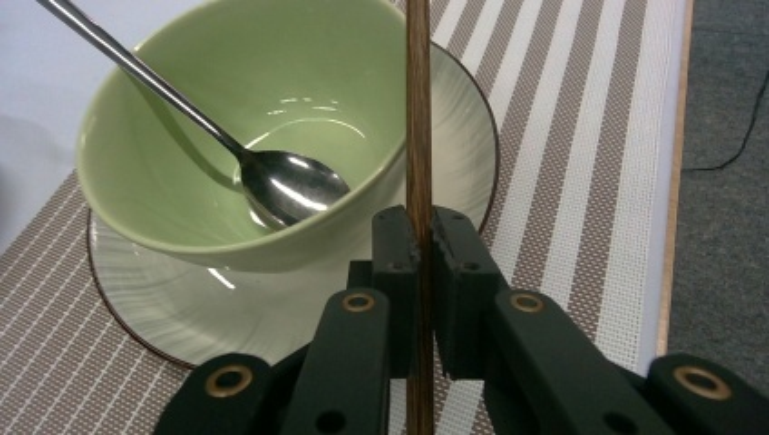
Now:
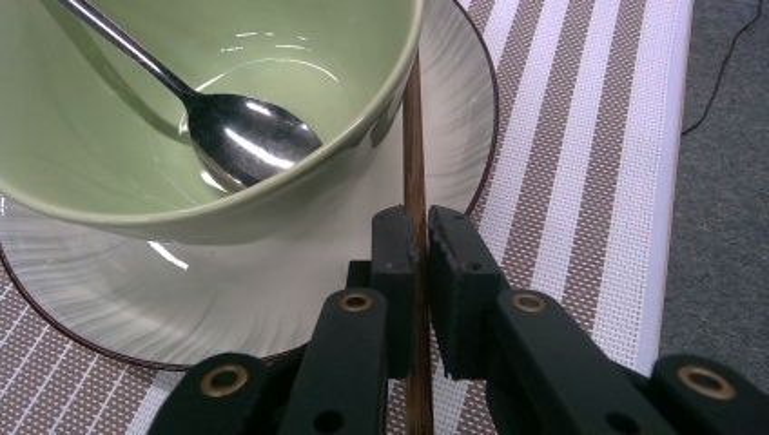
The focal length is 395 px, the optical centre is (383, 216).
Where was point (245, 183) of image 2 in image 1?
[287, 223]
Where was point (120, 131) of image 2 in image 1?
[187, 181]
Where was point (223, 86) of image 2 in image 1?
[269, 143]
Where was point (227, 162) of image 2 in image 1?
[272, 206]
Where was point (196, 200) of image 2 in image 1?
[246, 237]
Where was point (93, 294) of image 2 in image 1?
[162, 315]
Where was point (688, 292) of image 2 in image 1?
[740, 334]
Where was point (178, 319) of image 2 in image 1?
[230, 337]
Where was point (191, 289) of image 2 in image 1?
[240, 311]
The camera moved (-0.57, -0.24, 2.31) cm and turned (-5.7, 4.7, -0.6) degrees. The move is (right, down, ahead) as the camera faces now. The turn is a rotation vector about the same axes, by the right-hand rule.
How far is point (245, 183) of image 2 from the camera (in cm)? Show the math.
Same point in image 1: (287, 223)
Lens distortion: small
Corrected for the turn = (287, 223) rotated by (5.7, -4.7, 0.6) degrees = (252, 182)
Disparity in x = 252 - 245 = 7 px, too small to triangulate
Depth by eye ≈ 12.5 cm
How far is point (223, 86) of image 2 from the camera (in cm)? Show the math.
Same point in image 1: (269, 143)
Lens distortion: small
Corrected for the turn = (269, 143) rotated by (5.7, -4.7, 0.6) degrees = (231, 97)
Disparity in y = 97 - 86 = 11 px
Pixels from centre = 97 - 216 = -119 px
Depth = (focal length * move down - pixels from centre * move ahead) / disparity = (395 * (-0.24) - (-119) * 2.31) / 11 = (-94.8 - (-274.89)) / 11 = 180.09 / 11 = 16.4 cm
